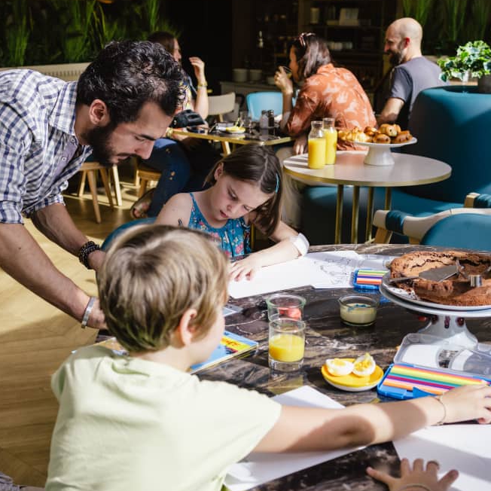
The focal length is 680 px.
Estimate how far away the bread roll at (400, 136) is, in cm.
368.4
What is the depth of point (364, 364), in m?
1.338
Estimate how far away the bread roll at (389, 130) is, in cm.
369.9
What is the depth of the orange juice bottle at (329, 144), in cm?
372.7
